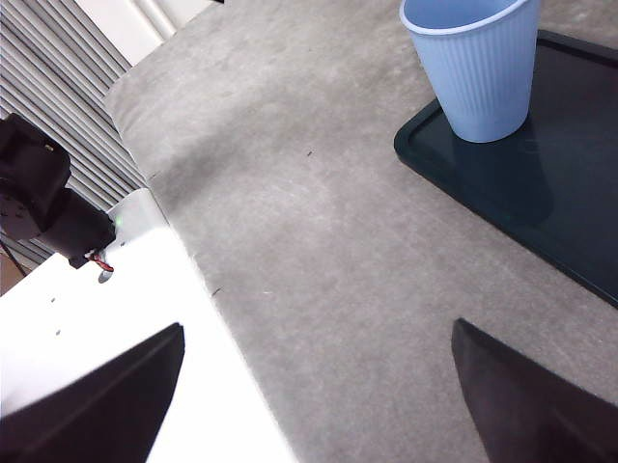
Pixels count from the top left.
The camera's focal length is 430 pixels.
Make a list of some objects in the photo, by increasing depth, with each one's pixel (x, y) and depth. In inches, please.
1. blue plastic cup: [477, 56]; 10.3 in
2. black tray: [550, 185]; 11.3 in
3. gray cloth: [263, 131]; 18.6 in

